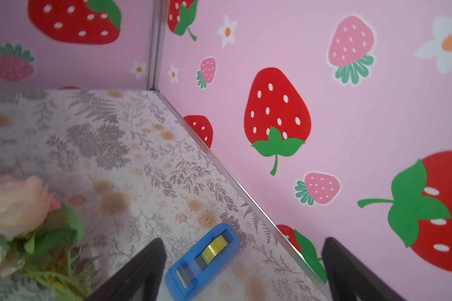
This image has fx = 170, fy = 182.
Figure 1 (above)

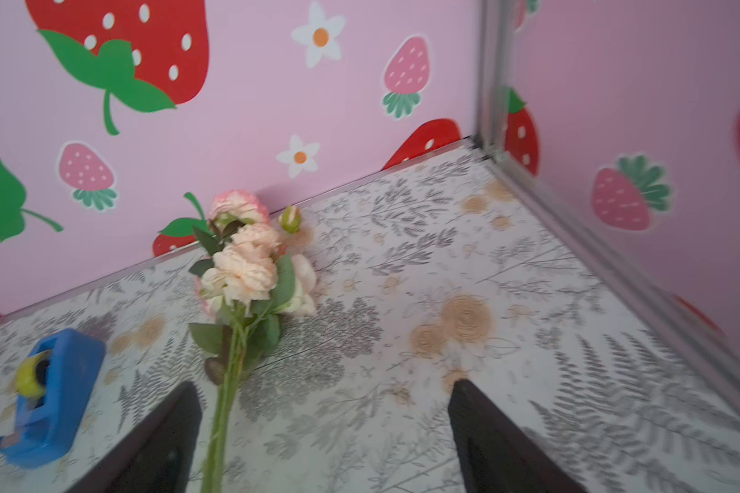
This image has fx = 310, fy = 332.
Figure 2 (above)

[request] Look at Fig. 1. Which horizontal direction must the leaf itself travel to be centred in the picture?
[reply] left
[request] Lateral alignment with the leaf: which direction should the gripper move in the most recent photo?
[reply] left
